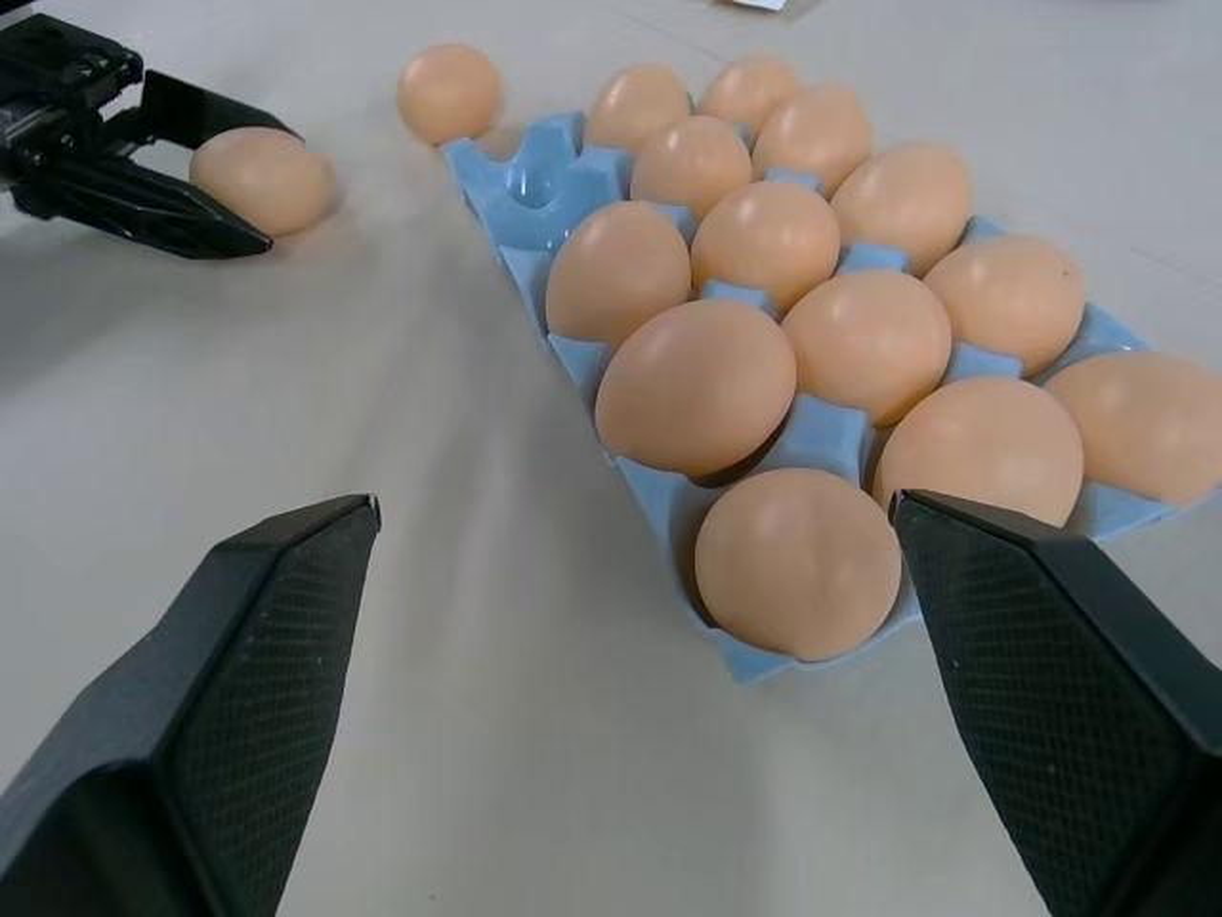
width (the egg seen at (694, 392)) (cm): 4.5
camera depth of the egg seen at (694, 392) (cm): 17.9
